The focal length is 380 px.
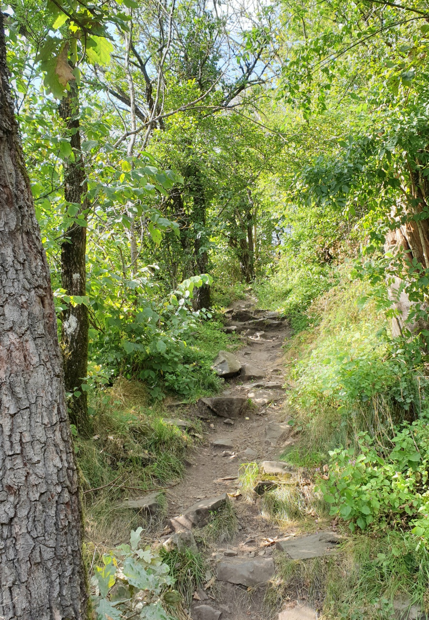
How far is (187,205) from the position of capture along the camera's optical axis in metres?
10.1

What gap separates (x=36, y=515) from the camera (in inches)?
55.2

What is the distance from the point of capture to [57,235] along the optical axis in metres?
3.84

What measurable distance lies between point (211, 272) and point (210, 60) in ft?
20.5

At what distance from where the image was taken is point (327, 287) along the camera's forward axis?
8414mm

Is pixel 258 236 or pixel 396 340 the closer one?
pixel 396 340

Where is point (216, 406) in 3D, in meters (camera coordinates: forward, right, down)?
(5.77, 0.03, 1.45)

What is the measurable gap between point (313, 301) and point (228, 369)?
2.48m

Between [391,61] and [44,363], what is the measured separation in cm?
420

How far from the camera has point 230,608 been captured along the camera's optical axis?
107 inches

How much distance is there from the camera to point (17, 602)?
4.42 feet

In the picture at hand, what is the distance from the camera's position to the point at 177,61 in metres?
9.48

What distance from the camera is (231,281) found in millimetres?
17781

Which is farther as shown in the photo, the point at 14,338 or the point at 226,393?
the point at 226,393

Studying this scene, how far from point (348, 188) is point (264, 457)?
3127 millimetres

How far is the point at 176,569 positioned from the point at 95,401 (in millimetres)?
2124

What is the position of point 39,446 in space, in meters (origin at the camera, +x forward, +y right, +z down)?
(1.44, -0.66, 0.51)

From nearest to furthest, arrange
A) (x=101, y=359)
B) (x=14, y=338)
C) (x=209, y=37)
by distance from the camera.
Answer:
(x=14, y=338) < (x=101, y=359) < (x=209, y=37)

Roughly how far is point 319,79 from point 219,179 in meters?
3.63

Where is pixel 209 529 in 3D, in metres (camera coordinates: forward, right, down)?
(3.33, -0.04, 1.91)

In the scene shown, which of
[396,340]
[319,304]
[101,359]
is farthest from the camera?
[319,304]

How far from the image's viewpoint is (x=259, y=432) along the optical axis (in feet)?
17.5

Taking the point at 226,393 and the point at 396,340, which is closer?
the point at 396,340
